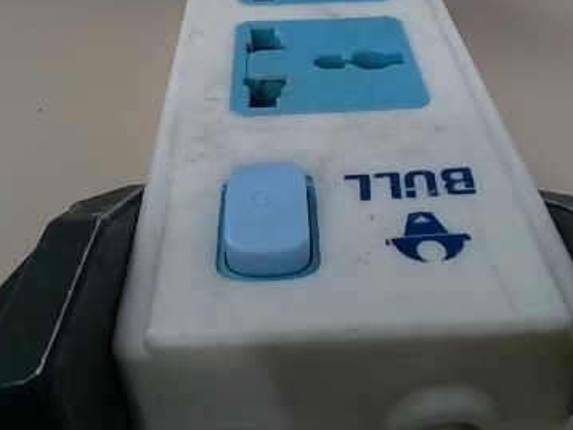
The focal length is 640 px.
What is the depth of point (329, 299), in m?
0.069
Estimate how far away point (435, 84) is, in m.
0.103
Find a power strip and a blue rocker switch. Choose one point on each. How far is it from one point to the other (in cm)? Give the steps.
Power strip: at (352, 281), depth: about 7.1 cm
Blue rocker switch: at (267, 209), depth: about 7.6 cm
Difference in the image plane: about 1.2 cm
Depth difference = 7.6 - 7.1 = 0.5 cm
Total distance = sqrt(difference in the image plane^2 + depth difference^2) = sqrt(1.2^2 + 0.5^2) = 1.3 cm
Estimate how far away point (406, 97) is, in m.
0.100
